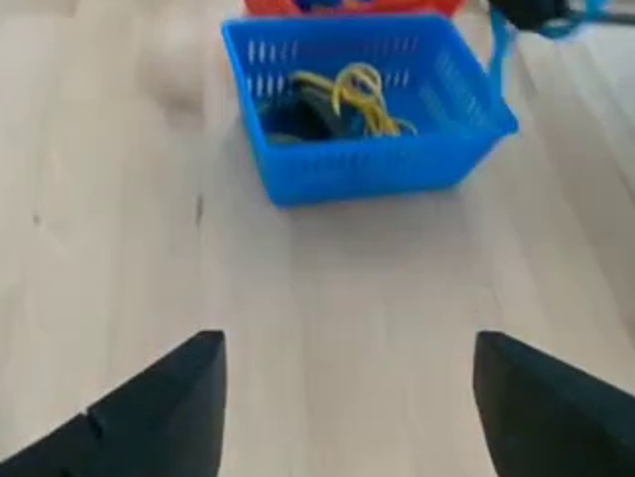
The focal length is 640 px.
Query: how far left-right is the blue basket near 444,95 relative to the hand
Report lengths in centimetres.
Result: 8.3 cm to the right
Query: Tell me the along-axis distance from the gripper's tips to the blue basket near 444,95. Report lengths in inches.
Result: 13.2 in
